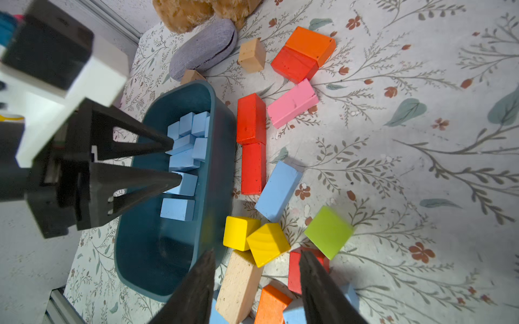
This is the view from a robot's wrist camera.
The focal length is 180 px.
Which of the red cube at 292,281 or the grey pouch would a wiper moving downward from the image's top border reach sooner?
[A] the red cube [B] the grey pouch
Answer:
[B]
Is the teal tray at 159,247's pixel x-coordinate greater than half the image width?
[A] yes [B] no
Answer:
[B]
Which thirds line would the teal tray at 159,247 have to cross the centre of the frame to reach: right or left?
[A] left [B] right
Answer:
[B]
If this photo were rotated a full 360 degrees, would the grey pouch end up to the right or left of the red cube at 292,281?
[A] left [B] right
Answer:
[A]
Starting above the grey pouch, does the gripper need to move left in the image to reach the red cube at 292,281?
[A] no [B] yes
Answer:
[A]
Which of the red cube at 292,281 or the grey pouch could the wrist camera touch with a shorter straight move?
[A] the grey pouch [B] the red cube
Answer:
[B]
